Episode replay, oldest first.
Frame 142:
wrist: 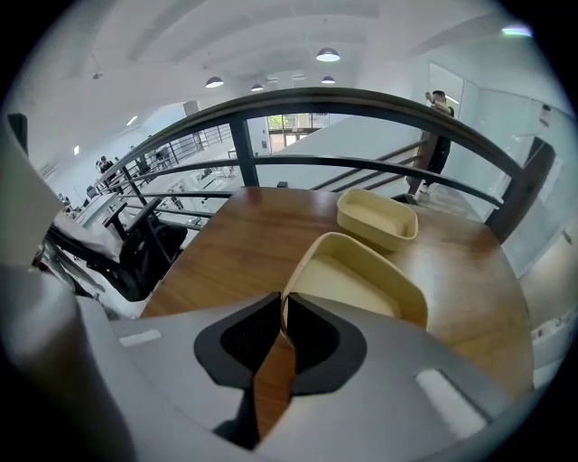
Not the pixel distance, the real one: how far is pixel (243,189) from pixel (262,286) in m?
0.350 m.
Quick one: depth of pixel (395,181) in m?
1.561 m.
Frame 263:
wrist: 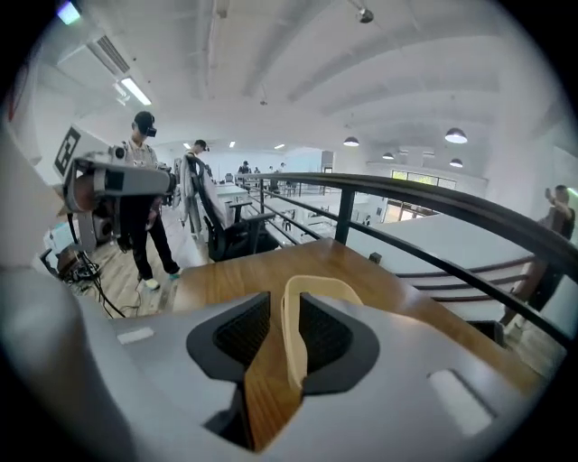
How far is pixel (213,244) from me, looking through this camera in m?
0.991 m.
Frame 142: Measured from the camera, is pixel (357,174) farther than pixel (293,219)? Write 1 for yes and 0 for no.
1
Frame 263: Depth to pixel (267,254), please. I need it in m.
0.473 m.
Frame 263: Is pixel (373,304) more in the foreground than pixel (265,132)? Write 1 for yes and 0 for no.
1
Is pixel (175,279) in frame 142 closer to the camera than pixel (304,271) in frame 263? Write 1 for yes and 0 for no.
1
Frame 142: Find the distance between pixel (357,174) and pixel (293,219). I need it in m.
1.827 m.
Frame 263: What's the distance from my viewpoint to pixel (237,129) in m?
3.841 m.
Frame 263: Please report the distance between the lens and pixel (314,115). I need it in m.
3.968 m.
